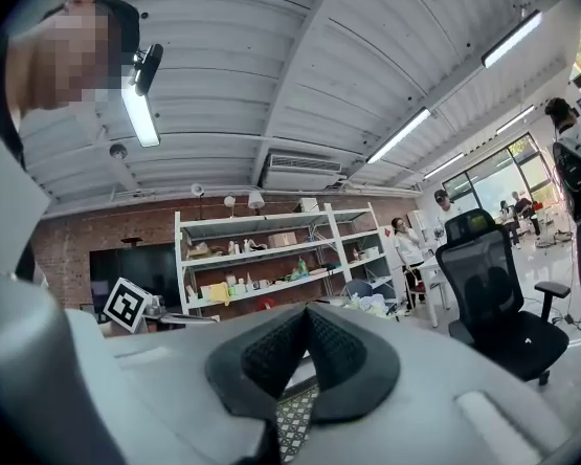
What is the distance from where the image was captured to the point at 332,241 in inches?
82.62

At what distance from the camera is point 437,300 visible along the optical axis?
5.280 feet

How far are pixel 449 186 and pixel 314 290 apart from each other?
5385 millimetres

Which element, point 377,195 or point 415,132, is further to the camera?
point 377,195

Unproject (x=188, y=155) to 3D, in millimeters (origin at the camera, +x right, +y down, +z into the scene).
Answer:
(-1409, -1026, 1866)

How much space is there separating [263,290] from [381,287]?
6.919 ft

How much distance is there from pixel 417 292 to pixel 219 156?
329.8 centimetres

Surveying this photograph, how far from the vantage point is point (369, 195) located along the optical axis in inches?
142.75

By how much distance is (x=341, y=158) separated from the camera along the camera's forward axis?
8.619 ft

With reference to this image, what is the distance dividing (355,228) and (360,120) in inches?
78.72

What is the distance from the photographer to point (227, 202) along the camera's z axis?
1.901m

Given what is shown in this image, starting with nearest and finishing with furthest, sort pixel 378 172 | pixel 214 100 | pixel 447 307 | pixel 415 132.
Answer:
pixel 214 100 < pixel 447 307 < pixel 415 132 < pixel 378 172

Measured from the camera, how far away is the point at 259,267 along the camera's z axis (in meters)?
2.278

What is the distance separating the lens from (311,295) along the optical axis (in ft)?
7.814

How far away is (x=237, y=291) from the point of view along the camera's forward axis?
158.9 centimetres

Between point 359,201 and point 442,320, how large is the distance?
2.843m

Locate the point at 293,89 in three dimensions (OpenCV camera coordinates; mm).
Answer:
(-6, -1482, 1298)

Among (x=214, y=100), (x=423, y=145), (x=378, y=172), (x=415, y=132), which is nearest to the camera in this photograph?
(x=214, y=100)

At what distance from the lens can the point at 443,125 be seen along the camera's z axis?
175.2 centimetres

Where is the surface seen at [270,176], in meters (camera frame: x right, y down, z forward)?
(-0.305, -0.827, 2.267)

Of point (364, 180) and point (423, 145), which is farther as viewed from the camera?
point (364, 180)

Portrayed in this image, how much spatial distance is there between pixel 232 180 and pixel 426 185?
560.6 cm

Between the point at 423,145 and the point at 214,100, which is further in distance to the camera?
the point at 423,145
